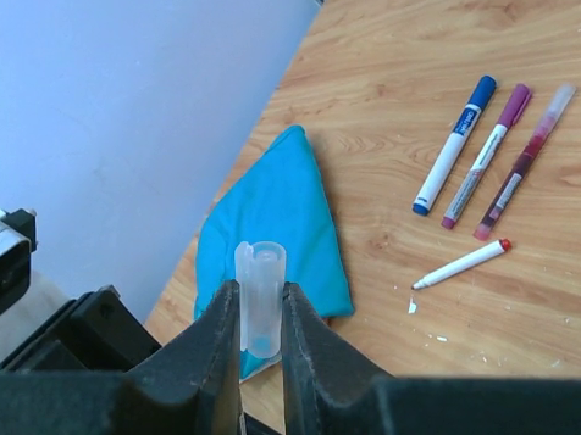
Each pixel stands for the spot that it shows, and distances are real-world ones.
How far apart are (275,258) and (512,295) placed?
265 mm

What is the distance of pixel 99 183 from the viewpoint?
29.94 inches

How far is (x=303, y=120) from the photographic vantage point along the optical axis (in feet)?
2.33

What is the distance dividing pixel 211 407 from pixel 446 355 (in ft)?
1.08

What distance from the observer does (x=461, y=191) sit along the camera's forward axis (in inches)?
16.17

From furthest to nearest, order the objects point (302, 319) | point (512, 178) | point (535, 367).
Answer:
1. point (512, 178)
2. point (535, 367)
3. point (302, 319)

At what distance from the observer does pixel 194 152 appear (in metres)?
0.84

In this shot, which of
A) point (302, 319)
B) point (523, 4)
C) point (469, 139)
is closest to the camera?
point (302, 319)

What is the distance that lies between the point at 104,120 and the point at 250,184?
290 mm

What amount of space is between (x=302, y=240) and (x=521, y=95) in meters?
0.24

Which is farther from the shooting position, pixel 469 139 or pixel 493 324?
pixel 469 139

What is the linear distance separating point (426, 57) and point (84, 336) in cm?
48.9

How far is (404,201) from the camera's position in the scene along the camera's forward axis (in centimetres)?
46.9

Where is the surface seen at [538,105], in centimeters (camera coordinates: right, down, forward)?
(20.9, -9.4, 41.0)

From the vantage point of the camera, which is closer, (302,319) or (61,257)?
(302,319)

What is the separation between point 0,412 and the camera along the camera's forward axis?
3.1 centimetres

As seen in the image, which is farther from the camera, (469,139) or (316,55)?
(316,55)

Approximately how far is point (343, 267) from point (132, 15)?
552 millimetres

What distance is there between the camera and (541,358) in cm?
30.8

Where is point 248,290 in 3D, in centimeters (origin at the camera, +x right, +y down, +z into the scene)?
(-1.3, 2.2, 14.2)

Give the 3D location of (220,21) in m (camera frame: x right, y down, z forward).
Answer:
(-0.123, -0.343, 0.830)

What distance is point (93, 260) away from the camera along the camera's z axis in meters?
0.77

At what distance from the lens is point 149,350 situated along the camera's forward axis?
0.23 m
